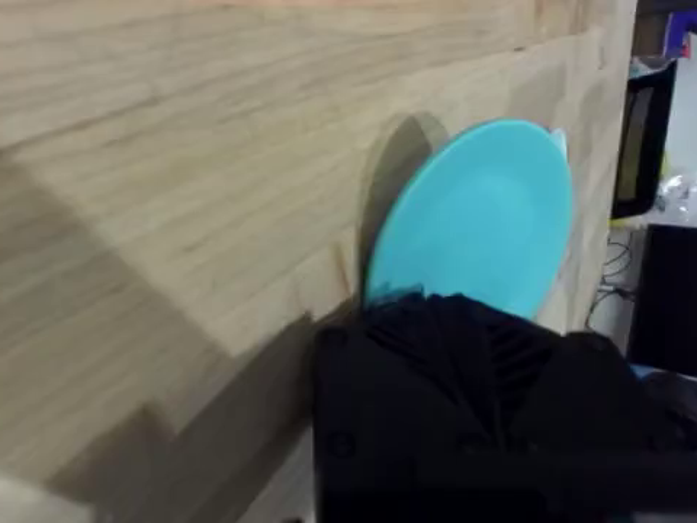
How far is it from the turquoise plate at <478, 218> over to pixel <337, 80> in centimeters?

My estimate is 8.0 centimetres.

Which is at a greater distance from the camera, pixel <269, 233> or the turquoise plate at <478, 218>?

That would be the turquoise plate at <478, 218>.

Is the distance from the camera to pixel <169, 375> greater than the distance to pixel <273, 352>? Yes or no?

No.

